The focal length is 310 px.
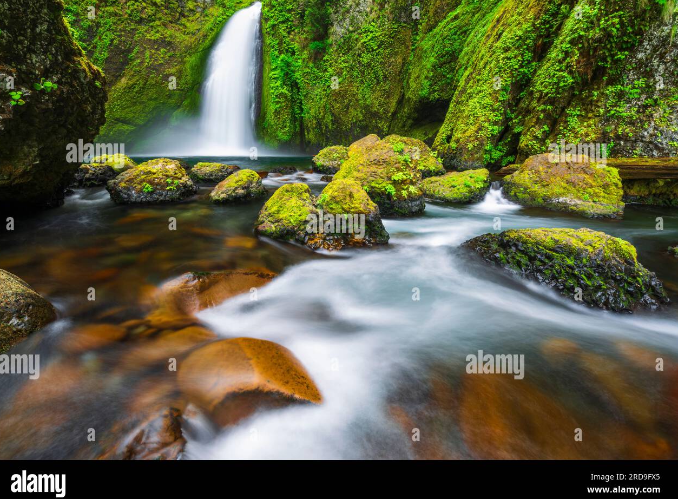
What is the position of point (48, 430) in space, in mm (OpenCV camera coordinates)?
(-1962, 1223, 2084)

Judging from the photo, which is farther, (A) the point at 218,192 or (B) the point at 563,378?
(A) the point at 218,192

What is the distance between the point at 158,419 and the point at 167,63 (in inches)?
1128

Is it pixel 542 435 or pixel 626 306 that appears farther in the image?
pixel 626 306

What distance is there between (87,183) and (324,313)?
33.0 feet

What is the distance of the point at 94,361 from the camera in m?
2.74

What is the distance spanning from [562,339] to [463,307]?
3.75ft

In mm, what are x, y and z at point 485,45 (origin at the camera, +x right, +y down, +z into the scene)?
(5638, -7876, 12087)

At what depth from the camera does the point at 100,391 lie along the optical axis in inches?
95.2

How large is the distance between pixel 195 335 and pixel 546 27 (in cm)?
1304

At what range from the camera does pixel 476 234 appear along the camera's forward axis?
682 cm

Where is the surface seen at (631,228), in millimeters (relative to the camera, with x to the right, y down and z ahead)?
(6114, -449, 6611)

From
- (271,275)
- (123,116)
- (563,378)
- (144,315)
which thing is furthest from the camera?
(123,116)

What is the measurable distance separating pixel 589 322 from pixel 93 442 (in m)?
4.74

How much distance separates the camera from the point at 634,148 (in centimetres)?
792

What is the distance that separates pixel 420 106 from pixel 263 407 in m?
17.8

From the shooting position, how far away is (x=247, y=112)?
23950 millimetres

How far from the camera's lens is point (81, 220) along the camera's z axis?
6.80 metres

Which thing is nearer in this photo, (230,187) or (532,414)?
(532,414)

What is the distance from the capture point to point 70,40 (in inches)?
208

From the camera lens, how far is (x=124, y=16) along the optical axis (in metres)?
21.7

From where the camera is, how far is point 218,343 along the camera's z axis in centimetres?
283
